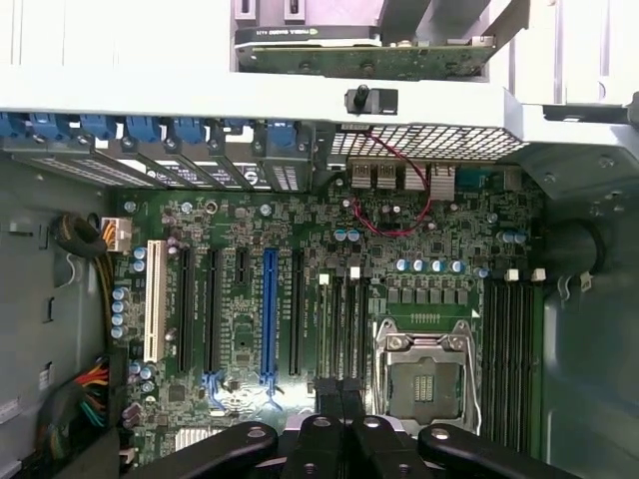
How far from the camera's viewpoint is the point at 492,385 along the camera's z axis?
0.296 m

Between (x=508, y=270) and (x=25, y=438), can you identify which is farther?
(x=508, y=270)

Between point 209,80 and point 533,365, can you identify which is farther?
point 533,365

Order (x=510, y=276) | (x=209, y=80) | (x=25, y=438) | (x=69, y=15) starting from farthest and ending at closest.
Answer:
1. (x=69, y=15)
2. (x=510, y=276)
3. (x=25, y=438)
4. (x=209, y=80)

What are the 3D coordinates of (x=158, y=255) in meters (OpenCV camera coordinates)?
(-0.114, 0.008, 0.279)

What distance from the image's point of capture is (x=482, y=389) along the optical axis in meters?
0.295

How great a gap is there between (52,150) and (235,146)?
8.6 cm

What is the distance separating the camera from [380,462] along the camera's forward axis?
0.079 meters

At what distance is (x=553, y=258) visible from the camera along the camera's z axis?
11.51 inches

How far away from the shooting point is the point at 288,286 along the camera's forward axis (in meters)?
0.295

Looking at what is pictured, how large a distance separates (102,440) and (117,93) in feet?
0.708

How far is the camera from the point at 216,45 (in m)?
0.304

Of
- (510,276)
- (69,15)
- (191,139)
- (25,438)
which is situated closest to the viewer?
(191,139)

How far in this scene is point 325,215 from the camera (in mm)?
297

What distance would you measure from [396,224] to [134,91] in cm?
19.7

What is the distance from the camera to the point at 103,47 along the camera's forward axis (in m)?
0.301

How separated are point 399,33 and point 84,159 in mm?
251

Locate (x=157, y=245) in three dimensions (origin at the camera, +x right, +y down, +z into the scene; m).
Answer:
(-0.115, 0.001, 0.278)

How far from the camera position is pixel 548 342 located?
0.297 metres

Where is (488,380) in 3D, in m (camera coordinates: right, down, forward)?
(0.128, 0.103, 0.294)

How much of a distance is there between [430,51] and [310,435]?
0.230m

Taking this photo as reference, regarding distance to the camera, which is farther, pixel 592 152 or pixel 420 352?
pixel 420 352

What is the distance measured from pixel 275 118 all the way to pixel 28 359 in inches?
7.69
